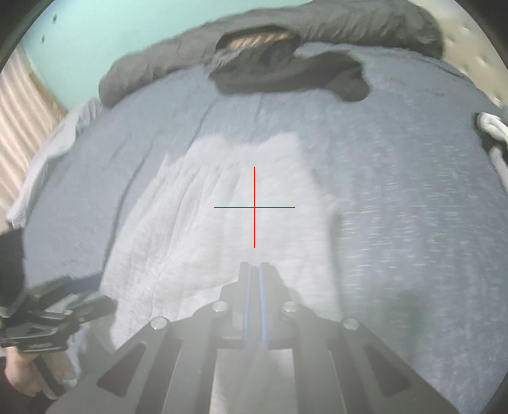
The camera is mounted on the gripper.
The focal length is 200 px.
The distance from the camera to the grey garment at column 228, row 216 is 145 millimeters.
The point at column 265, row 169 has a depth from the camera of 178 millimeters.
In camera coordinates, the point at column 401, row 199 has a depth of 156 millimeters.
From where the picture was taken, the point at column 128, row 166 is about 304 millimeters away.
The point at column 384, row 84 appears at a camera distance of 266 millimeters.
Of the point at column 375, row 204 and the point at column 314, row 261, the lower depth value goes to the point at column 314, row 261.
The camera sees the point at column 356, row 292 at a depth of 131 millimeters.
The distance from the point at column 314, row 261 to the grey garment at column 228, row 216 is 70 millimeters.
